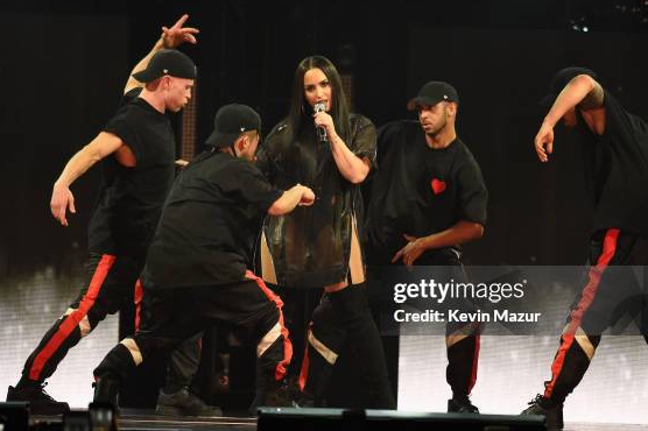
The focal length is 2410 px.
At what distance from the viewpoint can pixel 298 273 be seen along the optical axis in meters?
15.6

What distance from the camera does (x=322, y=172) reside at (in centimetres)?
1558

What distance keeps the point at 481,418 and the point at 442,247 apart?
9.96 ft

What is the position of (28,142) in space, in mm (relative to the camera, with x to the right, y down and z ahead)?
(-1948, -480, 15885)

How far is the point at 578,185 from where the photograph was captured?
1576 centimetres

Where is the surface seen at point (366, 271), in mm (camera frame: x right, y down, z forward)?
(276, 366, 15625)

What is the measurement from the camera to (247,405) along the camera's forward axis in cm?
1570

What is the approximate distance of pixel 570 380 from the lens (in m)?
15.3

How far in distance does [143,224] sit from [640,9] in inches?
140

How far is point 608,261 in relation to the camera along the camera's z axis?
51.2 ft

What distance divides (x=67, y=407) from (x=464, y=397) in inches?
101

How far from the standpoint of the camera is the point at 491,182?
15.7 meters

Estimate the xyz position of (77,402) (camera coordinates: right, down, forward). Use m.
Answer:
(-1.60, 1.22, 15.66)

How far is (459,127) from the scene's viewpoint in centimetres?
1574

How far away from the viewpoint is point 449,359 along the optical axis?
51.4 feet

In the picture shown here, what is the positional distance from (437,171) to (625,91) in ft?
4.41

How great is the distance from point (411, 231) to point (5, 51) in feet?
9.66

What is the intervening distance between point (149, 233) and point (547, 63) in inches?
111
